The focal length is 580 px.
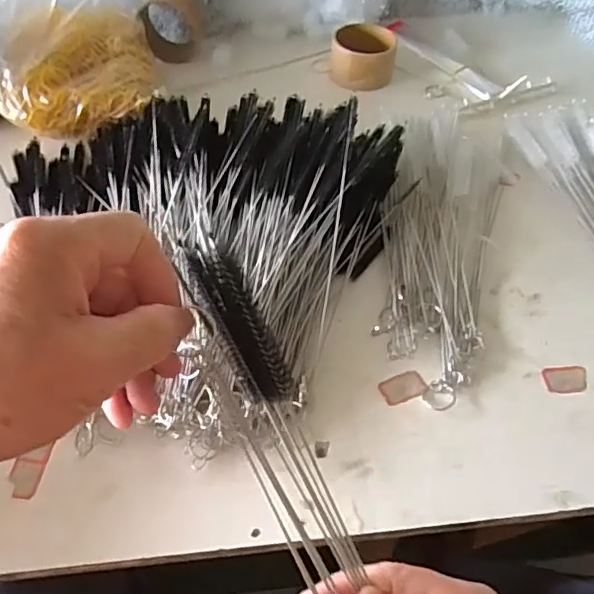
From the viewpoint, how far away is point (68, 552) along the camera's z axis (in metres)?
0.378

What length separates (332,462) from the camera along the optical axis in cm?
41.8

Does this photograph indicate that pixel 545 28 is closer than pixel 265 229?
No

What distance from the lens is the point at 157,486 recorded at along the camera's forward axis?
0.407 metres

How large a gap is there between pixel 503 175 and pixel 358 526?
1.260 feet

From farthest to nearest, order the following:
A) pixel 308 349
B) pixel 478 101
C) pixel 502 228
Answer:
pixel 478 101 → pixel 502 228 → pixel 308 349

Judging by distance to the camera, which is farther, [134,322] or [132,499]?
[132,499]

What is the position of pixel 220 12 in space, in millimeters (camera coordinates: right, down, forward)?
(-101, -376, 762)

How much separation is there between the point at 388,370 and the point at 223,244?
17.3cm

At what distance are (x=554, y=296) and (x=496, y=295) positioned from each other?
0.051m

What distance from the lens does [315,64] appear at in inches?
29.35

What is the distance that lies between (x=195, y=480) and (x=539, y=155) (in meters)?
0.465

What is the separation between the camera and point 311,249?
48.8 cm

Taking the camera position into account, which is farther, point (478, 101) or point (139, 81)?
point (478, 101)

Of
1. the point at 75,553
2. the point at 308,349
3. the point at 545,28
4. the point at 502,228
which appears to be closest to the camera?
the point at 75,553

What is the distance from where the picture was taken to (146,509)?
1.306ft

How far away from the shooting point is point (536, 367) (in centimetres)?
46.7

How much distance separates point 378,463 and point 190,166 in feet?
1.023

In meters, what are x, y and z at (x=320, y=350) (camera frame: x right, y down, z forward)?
(0.019, 0.043, 0.460)

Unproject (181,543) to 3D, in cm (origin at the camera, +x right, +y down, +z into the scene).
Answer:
(-7.7, 16.5, 38.6)

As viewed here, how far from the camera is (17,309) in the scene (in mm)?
199

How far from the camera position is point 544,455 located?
16.66 inches

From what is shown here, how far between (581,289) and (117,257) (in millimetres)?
427
